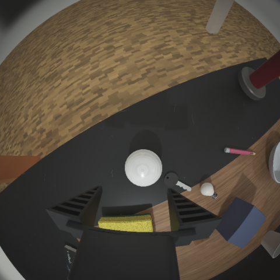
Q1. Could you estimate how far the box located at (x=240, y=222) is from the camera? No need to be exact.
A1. Approximately 14 centimeters

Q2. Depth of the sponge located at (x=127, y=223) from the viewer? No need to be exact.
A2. Approximately 18 centimeters

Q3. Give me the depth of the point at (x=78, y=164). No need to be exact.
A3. Approximately 23 centimeters

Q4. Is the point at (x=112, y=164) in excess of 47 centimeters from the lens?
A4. No

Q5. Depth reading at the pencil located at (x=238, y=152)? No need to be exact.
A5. Approximately 20 centimeters

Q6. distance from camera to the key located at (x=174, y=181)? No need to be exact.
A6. Approximately 21 centimeters

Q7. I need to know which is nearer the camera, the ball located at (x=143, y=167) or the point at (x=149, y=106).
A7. The ball located at (x=143, y=167)

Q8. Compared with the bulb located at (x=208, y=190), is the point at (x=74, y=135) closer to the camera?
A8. No

